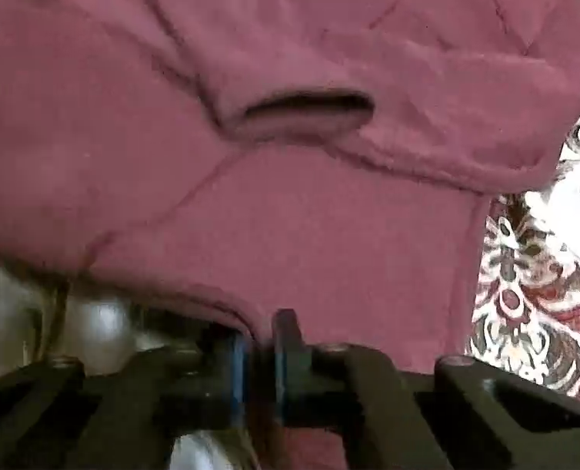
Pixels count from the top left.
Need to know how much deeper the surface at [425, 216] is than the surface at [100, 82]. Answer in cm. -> 5.5
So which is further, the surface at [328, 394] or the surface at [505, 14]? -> surface at [505, 14]
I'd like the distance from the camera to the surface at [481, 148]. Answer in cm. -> 31.6
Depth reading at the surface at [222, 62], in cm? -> 26.3
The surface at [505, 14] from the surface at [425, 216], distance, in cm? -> 21.6
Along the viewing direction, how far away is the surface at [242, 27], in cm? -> 29.2
